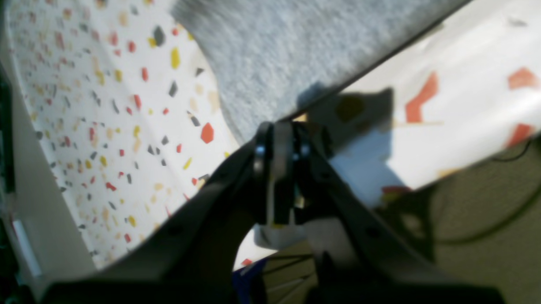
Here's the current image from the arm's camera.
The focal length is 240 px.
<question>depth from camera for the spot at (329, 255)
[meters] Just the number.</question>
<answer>0.077</answer>
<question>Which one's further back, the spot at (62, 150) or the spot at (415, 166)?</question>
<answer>spot at (62, 150)</answer>
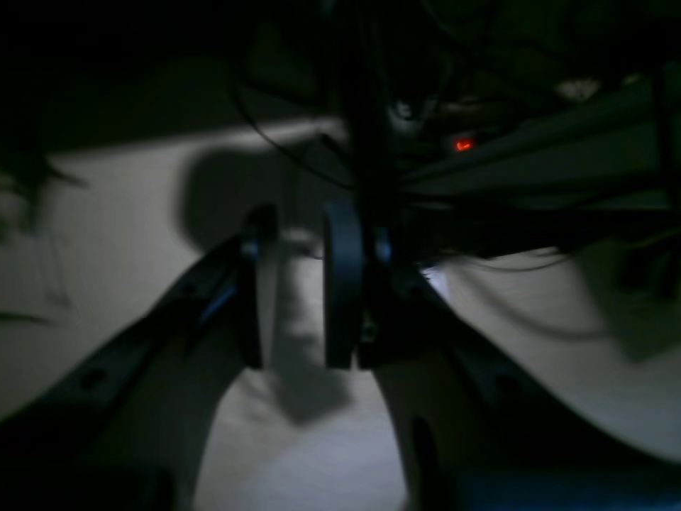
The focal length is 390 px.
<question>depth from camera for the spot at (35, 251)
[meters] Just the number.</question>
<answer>0.261</answer>
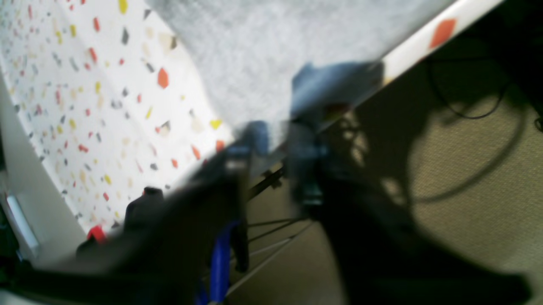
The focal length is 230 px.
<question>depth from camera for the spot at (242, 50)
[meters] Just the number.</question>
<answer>0.123</answer>
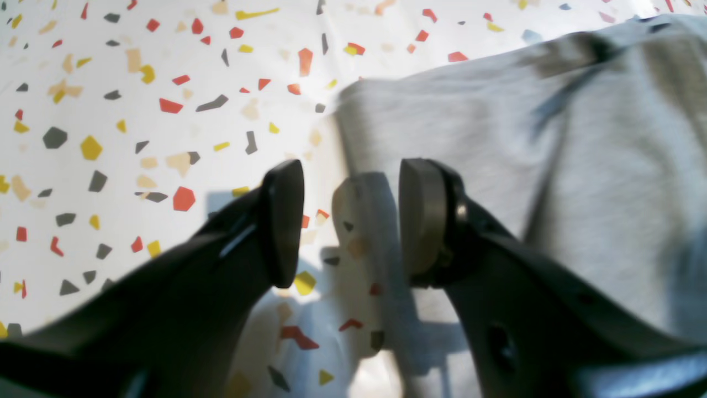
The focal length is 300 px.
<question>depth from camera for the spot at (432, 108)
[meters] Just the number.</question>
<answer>0.168</answer>
